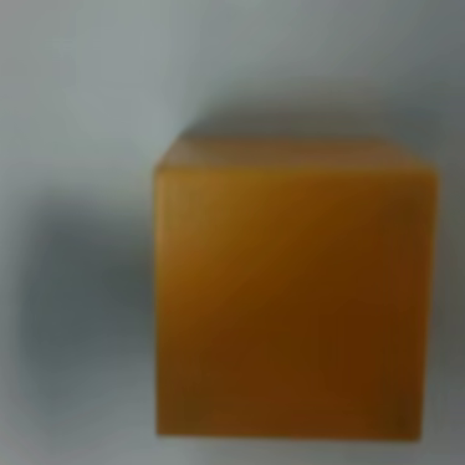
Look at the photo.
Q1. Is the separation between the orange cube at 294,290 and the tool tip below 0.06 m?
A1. Yep

